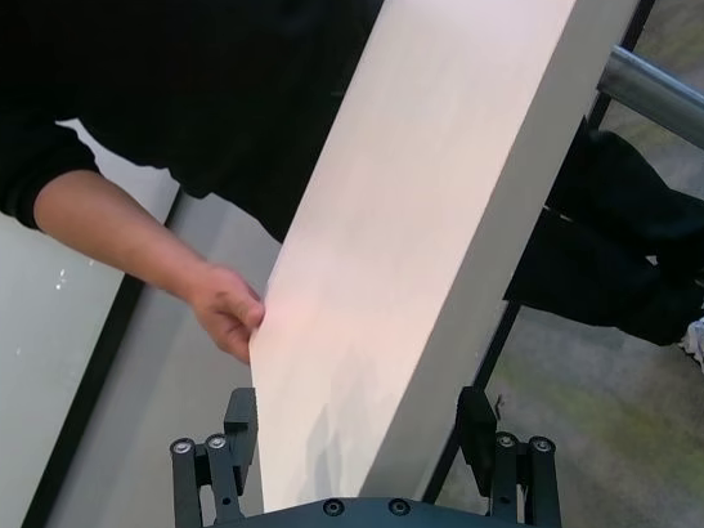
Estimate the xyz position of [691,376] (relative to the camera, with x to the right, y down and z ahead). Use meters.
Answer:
(0.682, 0.227, 1.038)

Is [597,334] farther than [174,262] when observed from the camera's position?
Yes

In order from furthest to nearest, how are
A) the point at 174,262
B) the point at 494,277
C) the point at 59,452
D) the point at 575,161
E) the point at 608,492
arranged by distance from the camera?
the point at 59,452, the point at 608,492, the point at 575,161, the point at 174,262, the point at 494,277

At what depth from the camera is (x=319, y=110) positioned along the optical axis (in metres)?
0.641

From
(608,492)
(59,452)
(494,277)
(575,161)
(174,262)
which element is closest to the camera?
(494,277)

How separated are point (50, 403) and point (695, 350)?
4.988 feet

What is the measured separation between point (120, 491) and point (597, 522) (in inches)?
49.80

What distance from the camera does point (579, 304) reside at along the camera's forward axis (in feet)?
2.821

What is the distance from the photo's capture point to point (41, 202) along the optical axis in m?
0.554

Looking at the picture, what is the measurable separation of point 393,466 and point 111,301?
135.6cm

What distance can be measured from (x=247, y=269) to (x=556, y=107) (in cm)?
134.9

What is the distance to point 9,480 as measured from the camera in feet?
4.386

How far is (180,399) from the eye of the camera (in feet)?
4.736

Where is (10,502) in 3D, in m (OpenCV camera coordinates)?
(-0.955, 0.669, 1.347)

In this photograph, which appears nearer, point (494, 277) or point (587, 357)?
point (494, 277)

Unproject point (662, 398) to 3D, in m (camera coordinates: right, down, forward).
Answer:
(0.642, 0.279, 1.066)

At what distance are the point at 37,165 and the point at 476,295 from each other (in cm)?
57.3

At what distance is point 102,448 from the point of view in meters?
1.414

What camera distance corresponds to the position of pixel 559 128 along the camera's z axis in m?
0.160

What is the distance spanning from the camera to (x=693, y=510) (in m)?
0.919

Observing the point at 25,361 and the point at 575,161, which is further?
the point at 25,361

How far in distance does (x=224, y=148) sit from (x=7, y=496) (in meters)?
1.330

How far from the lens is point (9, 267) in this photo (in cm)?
126.4
